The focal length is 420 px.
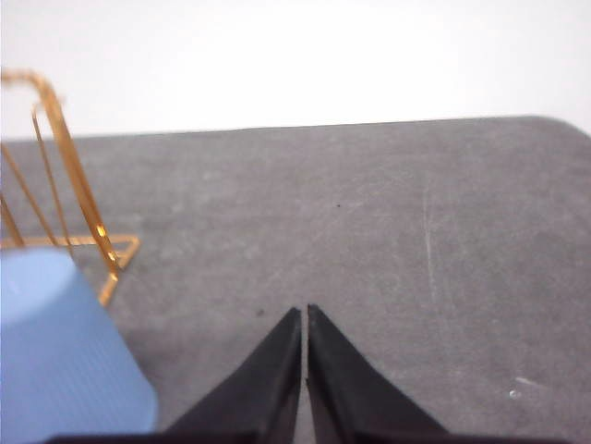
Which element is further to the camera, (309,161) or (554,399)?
(309,161)

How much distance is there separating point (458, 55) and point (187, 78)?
42.3cm

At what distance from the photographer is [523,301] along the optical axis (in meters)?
0.318

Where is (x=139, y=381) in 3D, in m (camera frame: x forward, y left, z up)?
(0.249, 0.097, -0.095)

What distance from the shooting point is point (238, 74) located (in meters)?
0.663

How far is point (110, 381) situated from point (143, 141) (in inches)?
20.97

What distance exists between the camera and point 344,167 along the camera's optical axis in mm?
551

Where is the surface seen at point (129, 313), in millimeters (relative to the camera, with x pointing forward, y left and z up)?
(334, 138, -73)

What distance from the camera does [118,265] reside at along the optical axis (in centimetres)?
37.7

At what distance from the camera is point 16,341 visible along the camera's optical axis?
0.591 feet

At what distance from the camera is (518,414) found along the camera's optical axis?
0.240 meters

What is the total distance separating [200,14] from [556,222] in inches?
21.43

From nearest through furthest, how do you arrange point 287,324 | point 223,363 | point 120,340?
point 287,324 < point 120,340 < point 223,363

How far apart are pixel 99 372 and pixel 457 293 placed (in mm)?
254

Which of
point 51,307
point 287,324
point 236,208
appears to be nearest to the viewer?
point 287,324

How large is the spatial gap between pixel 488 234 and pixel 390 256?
10.2 centimetres

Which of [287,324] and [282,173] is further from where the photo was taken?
[282,173]

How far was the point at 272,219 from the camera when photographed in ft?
1.464

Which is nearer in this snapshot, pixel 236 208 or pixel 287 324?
pixel 287 324

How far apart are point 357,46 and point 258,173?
0.263 meters

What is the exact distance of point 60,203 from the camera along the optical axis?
1.652ft

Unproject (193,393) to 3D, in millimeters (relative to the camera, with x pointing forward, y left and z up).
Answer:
(267, 70, -110)

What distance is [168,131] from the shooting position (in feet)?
2.338
